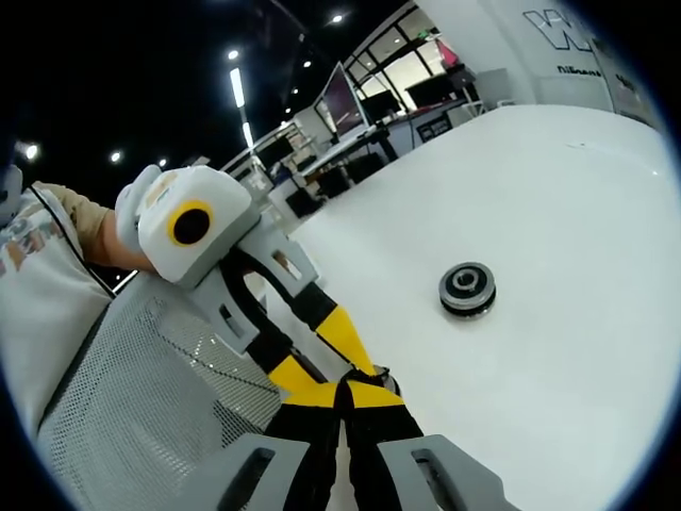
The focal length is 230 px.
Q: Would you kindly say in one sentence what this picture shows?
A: A fisheye view shows two grippers with yellow tips meeting at the edge of a white table, with a small round metal-and-black part resting on the table and an office area behind.
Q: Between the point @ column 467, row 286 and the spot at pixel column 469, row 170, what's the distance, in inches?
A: Straight line: 10.9in.
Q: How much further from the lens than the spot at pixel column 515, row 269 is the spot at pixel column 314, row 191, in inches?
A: I'd say 118.1in.
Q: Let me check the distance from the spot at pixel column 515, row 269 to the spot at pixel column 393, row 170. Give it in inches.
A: I get 17.7in.
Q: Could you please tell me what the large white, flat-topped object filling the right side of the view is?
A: A white table
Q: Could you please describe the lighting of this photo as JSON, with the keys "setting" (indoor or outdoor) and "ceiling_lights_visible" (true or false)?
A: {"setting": "indoor", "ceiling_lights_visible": true}
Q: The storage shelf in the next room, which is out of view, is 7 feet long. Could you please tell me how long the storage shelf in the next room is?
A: 7 feet
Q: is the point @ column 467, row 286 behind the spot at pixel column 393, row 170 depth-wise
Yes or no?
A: no
